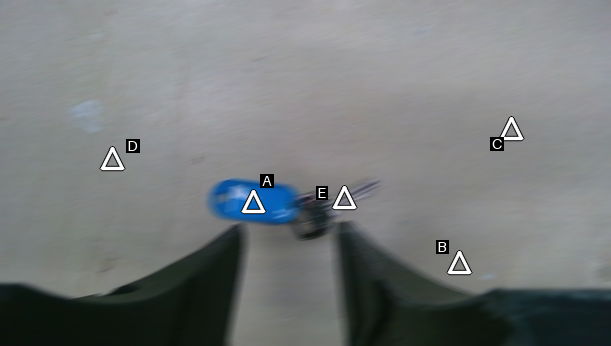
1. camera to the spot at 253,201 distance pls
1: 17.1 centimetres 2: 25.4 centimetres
1: 17.1 centimetres
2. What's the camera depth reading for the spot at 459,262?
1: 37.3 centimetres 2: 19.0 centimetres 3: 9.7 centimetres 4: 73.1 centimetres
2: 19.0 centimetres
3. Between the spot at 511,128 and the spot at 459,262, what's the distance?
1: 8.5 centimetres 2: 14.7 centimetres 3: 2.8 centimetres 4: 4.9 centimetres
1: 8.5 centimetres
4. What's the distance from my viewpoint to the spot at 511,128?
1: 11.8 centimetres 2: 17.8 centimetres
2: 17.8 centimetres
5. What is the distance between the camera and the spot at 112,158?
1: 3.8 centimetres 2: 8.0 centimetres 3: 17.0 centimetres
3: 17.0 centimetres
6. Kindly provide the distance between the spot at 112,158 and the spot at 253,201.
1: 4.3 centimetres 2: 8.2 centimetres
2: 8.2 centimetres
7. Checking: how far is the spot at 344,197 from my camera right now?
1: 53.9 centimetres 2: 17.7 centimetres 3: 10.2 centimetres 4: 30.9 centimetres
2: 17.7 centimetres
